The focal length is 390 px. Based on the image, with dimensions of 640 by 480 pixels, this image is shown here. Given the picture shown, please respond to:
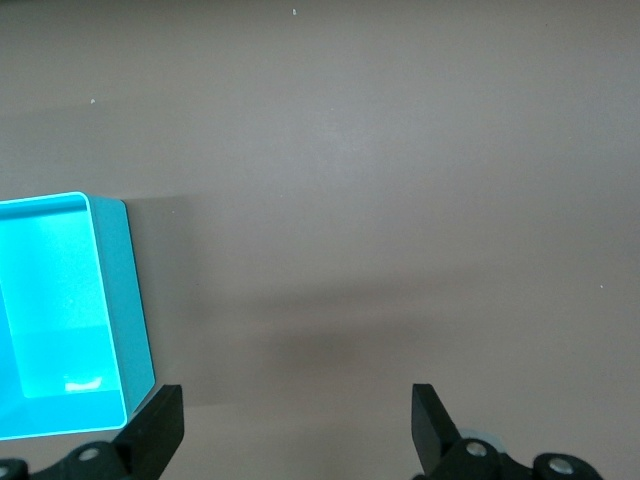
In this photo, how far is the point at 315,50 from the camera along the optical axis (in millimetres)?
552

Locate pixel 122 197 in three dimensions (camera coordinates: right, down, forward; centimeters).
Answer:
(-30.6, -7.2, 58.9)

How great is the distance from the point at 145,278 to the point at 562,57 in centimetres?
69.4

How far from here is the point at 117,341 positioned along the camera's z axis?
0.518 metres

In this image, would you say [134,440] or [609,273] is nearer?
[134,440]

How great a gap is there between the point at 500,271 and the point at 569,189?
154mm

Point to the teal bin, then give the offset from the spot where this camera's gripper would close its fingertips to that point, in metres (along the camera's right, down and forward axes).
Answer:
[125, 300], offset (-0.274, 0.019, 0.390)

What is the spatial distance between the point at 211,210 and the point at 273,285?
14.8 cm

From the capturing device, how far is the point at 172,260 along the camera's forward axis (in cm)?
59.8

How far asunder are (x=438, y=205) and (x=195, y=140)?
14.68 inches

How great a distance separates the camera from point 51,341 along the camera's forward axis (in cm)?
61.7

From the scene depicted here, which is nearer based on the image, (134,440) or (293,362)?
(134,440)

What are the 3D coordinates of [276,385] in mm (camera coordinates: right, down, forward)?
(-74, 225, 617)

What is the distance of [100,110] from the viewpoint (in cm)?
57.4

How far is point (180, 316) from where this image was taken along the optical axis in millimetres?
609

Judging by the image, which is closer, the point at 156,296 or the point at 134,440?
the point at 134,440

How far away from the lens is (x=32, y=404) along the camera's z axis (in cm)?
61.1

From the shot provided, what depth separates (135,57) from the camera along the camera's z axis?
1.847 feet
